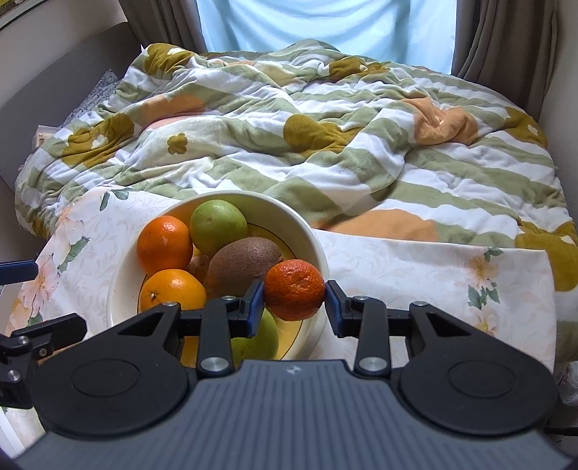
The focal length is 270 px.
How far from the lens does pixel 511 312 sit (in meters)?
0.169

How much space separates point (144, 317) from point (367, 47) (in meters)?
1.353

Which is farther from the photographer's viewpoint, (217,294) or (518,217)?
(518,217)

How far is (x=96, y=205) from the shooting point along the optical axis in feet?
1.060

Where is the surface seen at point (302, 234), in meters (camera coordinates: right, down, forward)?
(0.008, 0.010, 0.214)

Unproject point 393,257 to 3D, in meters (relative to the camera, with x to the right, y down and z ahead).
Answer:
(0.094, 0.033, 0.236)

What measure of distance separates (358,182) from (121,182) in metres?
0.617

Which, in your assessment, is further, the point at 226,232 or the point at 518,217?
the point at 518,217

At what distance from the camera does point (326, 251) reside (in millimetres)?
249

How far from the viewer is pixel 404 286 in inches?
8.19

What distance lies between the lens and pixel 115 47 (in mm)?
1000

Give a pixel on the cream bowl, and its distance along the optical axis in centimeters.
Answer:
(308,233), 20.9 centimeters

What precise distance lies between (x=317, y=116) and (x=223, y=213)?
55.4 centimetres

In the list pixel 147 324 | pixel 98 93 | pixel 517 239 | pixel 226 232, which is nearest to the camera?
pixel 147 324

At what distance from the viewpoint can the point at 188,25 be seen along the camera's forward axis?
1028 mm

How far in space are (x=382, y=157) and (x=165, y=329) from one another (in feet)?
1.656

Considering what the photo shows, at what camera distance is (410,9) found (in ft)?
2.696

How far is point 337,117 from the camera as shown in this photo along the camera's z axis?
2.267 feet

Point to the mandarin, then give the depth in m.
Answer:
(294, 289), 0.124 m
